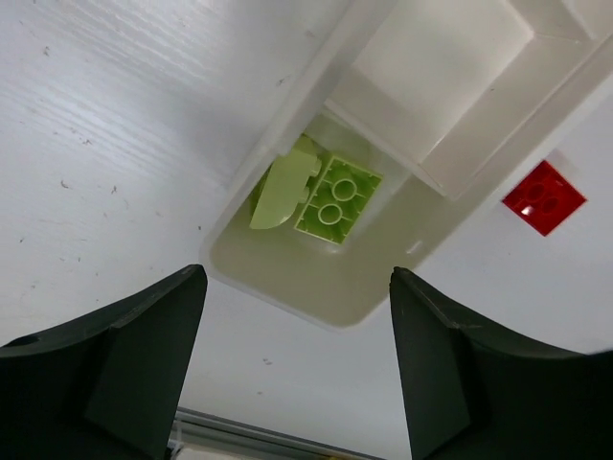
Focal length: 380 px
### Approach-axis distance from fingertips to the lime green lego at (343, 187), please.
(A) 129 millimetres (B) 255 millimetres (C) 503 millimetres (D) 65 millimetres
D

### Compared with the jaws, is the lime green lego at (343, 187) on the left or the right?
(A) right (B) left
A

